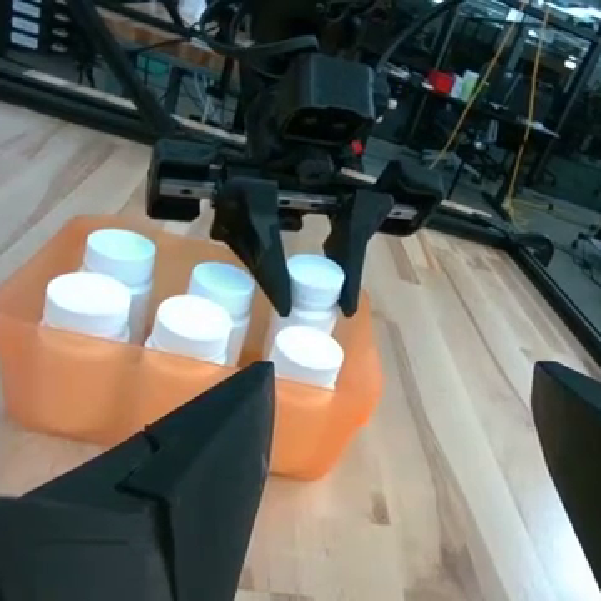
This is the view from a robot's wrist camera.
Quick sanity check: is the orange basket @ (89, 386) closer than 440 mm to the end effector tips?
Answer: Yes.
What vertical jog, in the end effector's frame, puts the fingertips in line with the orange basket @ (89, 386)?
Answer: 67 mm down.
